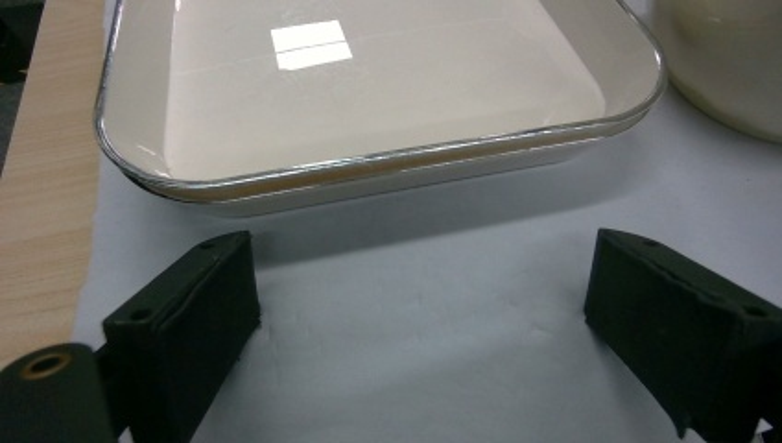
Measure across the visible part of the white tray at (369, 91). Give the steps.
Real size ≈ 13.8 cm
Edges: (98, 105), (651, 105)
Size in pixels = 651 - 98 = 553 px
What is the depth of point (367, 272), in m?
0.106
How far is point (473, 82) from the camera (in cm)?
13.9
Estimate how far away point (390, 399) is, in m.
0.091
